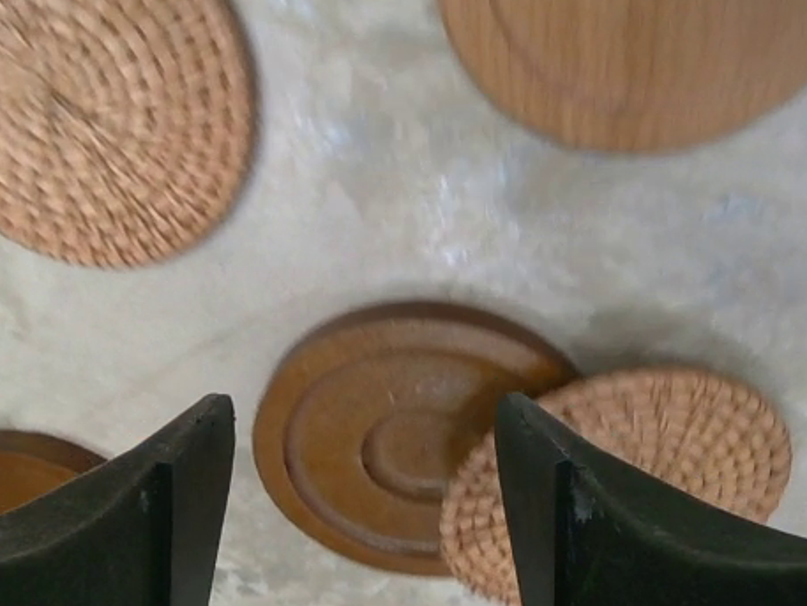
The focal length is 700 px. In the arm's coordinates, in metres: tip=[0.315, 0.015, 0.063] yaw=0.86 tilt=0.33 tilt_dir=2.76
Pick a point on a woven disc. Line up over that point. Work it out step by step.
Woven disc: pixel (57, 53)
Spot straight below the gripper: (386, 282)
Offset right in the image ≈ -0.078 m
Offset up in the image ≈ 0.060 m
Image right, in the arm's axes = (cos(yaw), sin(yaw)) = (cos(0.86), sin(0.86)) = (0.652, 0.758)
Image up, in the arm's axes = (-sin(yaw), cos(yaw)) = (-0.758, 0.652)
Move = offset right × image right + offset up × image up = -0.078 × (0.652, 0.758) + 0.060 × (-0.758, 0.652) = (-0.096, -0.020) m
Goal = tip + move = (0.315, 0.015) + (-0.096, -0.020) = (0.219, -0.005) m
Distance to move = √((-0.096)² + (-0.020)²) = 0.098 m
Lined up before the move (within 0.02 m)? 0.098 ≥ 0.02, so no
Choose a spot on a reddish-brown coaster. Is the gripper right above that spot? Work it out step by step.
Reddish-brown coaster: pixel (378, 403)
Spot straight below the gripper: (386, 282)
Offset right in the image ≈ -0.001 m
Offset up in the image ≈ -0.038 m
Image right, in the arm's axes = (cos(yaw), sin(yaw)) = (cos(0.86), sin(0.86)) = (0.652, 0.758)
Image up, in the arm's axes = (-sin(yaw), cos(yaw)) = (-0.758, 0.652)
Move = offset right × image right + offset up × image up = -0.001 × (0.652, 0.758) + (-0.038) × (-0.758, 0.652) = (0.028, -0.026) m
Goal = tip + move = (0.315, 0.015) + (0.028, -0.026) = (0.343, -0.011) m
Distance to move = √(0.028² + (-0.026)²) = 0.038 m
Lined up (within 0.02 m)? 0.038 ≥ 0.02, so no
